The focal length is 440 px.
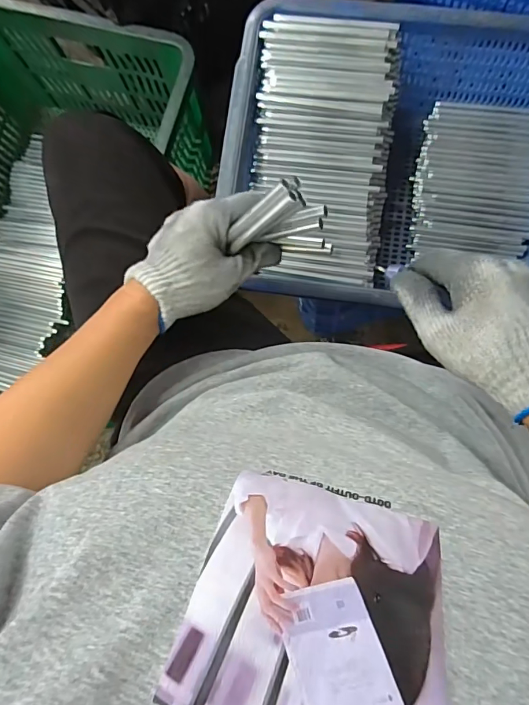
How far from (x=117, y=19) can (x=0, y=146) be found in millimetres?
392

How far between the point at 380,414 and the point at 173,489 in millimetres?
163

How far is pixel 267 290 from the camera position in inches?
19.65

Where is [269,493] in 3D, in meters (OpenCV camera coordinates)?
(0.003, 0.064, 0.195)

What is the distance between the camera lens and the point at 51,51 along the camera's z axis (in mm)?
814

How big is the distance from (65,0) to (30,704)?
1.054m

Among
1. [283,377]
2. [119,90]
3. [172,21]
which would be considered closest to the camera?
[283,377]

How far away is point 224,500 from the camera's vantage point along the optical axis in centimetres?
19.3

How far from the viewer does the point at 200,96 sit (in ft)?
3.001

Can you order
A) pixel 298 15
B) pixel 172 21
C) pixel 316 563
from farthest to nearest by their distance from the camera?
pixel 172 21, pixel 298 15, pixel 316 563

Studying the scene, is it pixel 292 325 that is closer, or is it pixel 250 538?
pixel 250 538

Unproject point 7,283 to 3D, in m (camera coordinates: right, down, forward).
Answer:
(-0.493, -0.130, 0.900)

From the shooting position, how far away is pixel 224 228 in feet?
1.167

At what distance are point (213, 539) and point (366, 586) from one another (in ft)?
0.205

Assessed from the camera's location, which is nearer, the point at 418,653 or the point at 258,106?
the point at 418,653

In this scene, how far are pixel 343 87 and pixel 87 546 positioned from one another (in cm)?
55.8

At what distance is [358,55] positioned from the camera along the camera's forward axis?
1.770 ft

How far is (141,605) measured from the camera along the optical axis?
0.159m

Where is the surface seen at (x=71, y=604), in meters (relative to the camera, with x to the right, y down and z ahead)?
(-0.070, 0.093, 0.162)

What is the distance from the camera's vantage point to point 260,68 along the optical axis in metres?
0.552

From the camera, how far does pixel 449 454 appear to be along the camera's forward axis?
274 millimetres

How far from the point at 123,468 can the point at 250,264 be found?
211 mm

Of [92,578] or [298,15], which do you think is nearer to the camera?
[92,578]
